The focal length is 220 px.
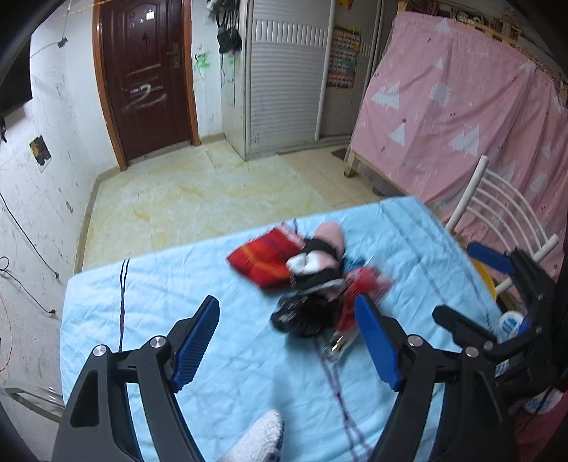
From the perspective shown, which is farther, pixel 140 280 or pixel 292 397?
pixel 140 280

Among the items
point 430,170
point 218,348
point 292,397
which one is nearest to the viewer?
point 292,397

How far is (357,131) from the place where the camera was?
1422 mm

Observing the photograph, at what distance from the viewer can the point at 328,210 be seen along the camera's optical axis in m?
1.454

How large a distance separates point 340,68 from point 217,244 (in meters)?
2.145

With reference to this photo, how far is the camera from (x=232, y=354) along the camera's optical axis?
0.172 m

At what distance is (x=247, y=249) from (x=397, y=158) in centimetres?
140.1

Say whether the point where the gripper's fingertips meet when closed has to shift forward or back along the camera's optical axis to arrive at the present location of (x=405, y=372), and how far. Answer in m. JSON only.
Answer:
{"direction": "back", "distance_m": 0.072}

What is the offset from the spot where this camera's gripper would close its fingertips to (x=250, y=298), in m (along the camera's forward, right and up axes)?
(0.079, -0.034, -0.021)

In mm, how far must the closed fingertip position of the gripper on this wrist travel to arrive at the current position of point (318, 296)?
42

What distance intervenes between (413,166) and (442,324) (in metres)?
1.385

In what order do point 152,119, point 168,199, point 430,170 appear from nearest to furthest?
point 430,170 < point 168,199 < point 152,119

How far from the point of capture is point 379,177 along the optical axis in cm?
155.2

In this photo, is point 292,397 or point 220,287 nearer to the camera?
point 292,397

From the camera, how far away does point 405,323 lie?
0.199m

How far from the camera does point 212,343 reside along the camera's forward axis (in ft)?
0.577

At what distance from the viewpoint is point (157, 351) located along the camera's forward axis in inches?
2.54

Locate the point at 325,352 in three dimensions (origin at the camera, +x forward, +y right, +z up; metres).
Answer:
(0.178, 0.036, -0.100)

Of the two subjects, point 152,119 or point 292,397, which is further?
point 152,119

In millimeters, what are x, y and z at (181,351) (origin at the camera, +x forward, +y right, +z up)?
(69, -40, -42)

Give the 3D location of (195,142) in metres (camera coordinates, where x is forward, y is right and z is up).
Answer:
(1.961, -0.937, 1.041)

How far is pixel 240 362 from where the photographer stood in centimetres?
16.8

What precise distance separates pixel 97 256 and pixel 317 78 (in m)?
2.198

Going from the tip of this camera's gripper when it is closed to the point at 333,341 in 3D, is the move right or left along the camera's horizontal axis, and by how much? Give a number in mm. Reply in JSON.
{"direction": "right", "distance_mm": 42}

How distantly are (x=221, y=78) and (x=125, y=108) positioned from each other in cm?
95.6

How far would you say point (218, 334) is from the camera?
0.183m

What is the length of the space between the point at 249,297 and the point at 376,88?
63.02 inches
